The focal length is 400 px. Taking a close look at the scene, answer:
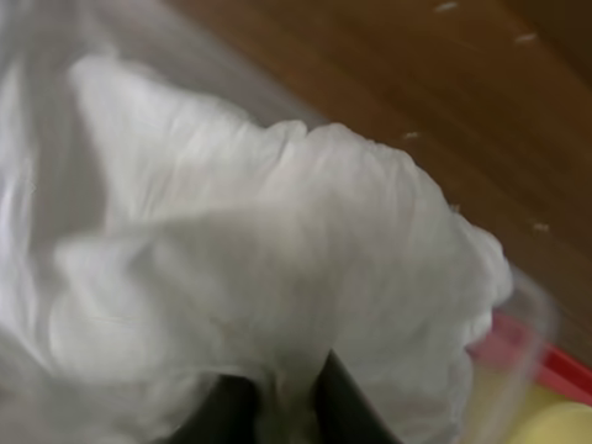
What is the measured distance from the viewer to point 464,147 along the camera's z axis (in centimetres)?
27.2

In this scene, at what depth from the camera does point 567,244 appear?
11.72 inches

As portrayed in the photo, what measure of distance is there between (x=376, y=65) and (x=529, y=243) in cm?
16.8

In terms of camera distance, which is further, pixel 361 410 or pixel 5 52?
pixel 5 52

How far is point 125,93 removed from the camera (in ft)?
0.698

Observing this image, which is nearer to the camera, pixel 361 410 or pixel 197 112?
pixel 361 410

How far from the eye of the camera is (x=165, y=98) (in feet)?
0.702

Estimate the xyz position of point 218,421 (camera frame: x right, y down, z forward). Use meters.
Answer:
(-0.012, 0.030, 0.060)

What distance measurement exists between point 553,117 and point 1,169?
1.147 ft

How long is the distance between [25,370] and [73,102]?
0.145 meters

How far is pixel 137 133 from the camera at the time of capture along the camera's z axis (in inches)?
8.36

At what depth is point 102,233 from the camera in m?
0.211

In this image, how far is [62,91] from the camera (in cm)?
20.9

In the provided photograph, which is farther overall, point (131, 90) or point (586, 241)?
point (586, 241)

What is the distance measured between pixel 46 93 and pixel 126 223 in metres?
0.081

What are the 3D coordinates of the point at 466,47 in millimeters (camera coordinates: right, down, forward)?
(113, -116, 266)

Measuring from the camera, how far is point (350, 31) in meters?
0.248

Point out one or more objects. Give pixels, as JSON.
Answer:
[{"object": "crumpled white napkin", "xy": [239, 258]}]
